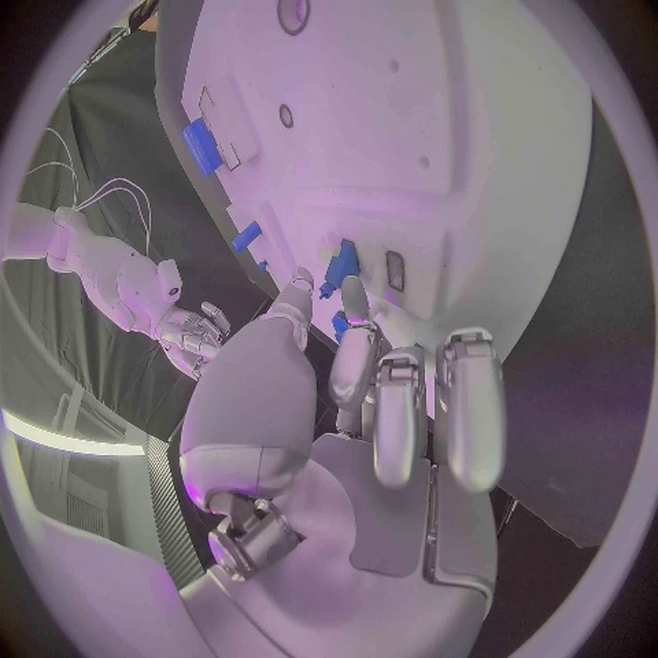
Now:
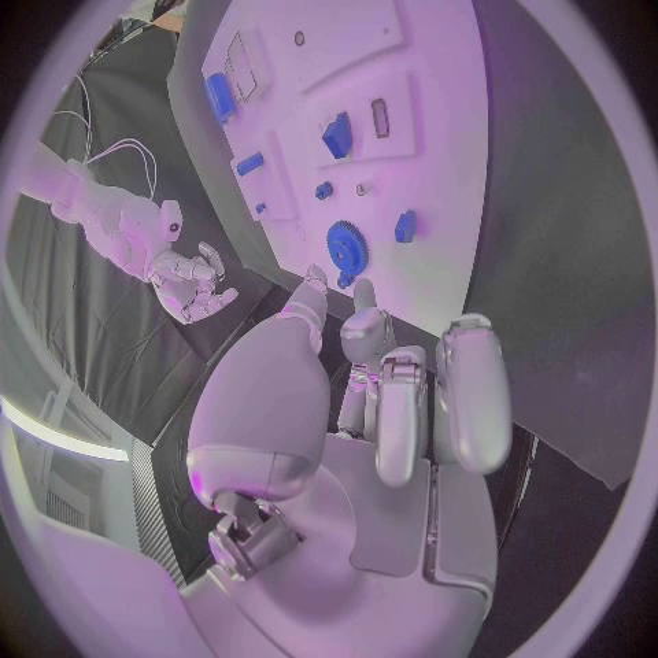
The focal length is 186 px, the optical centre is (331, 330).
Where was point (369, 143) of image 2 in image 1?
[379, 285]
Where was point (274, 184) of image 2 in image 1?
[275, 256]
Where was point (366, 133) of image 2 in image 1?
[377, 275]
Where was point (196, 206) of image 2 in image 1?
[200, 214]
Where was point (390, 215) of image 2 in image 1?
[396, 339]
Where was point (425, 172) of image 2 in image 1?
[438, 331]
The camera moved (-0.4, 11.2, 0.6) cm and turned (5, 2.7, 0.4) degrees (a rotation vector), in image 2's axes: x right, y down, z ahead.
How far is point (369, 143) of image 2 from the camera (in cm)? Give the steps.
In image 1: (379, 285)
Lens distortion: too large to triangulate
Estimated depth ≈ 12.6 cm
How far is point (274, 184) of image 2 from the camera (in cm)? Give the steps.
In image 1: (275, 256)
Lens distortion: too large to triangulate
Estimated depth ≈ 23.4 cm
